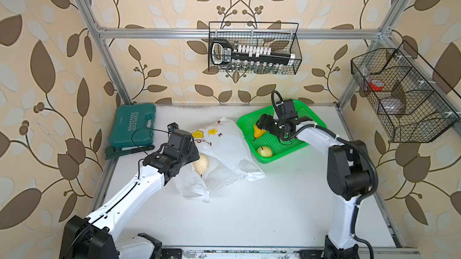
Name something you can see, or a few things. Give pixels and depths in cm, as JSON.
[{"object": "green plastic tool case", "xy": [133, 126], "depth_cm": 108.2}, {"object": "red tape roll", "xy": [377, 85], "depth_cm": 83.1}, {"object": "clear plastic piece in basket", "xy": [387, 106], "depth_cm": 73.7}]
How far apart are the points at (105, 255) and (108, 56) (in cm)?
88.9
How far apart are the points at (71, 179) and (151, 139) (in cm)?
34.8
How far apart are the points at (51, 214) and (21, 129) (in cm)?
29.6
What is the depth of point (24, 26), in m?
0.62
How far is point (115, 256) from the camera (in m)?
0.44
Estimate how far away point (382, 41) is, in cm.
92.8
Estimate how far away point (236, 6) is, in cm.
86.8
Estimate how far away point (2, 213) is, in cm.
55.7
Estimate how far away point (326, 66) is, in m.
1.08
